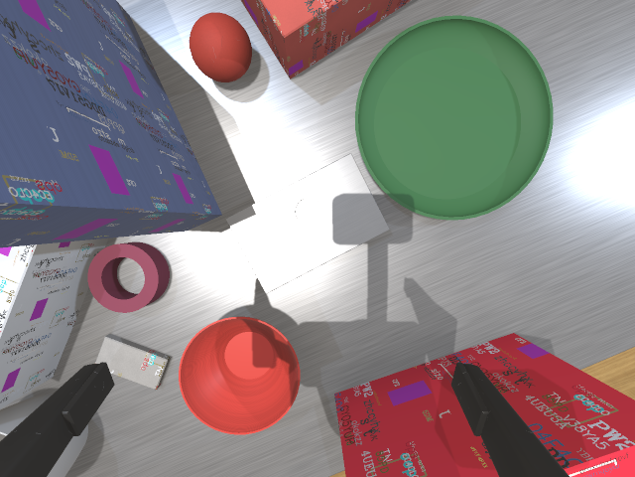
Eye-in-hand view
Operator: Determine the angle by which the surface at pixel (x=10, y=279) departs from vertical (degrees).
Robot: 90 degrees.
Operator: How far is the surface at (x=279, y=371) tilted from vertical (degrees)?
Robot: 39 degrees.
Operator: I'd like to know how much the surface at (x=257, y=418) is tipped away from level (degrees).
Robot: 64 degrees.
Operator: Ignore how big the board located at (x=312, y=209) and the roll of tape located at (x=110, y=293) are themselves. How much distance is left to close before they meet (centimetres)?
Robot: 6 centimeters.
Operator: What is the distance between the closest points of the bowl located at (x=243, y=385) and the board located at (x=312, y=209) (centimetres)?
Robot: 2 centimeters.
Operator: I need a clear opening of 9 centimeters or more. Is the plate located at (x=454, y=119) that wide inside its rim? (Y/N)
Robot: Y.
